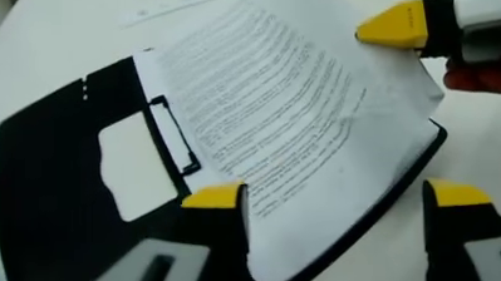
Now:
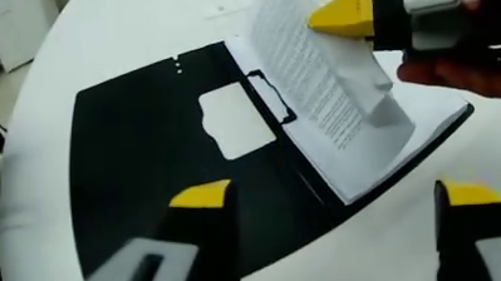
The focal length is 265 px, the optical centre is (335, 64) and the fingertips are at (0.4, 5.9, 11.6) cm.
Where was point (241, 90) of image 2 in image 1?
[144, 124]
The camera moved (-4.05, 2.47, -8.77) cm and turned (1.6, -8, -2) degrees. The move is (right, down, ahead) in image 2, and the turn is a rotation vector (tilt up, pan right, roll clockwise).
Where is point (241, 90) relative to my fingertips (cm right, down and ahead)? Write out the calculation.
Match in image 1: (144, 124)
Lens distortion: too large to triangulate
Depth by eye ≈ 31.1 cm
Right of the camera ≈ -11.6 cm
Down from the camera ≈ 3.3 cm
From the fingertips = (right, down, depth) - fingertips = (-11.6, 3.3, 31.1) - (0.4, 5.9, 11.6) = (-12.0, -2.6, 19.5) cm
If I closed now, would that point be between the fingertips? no
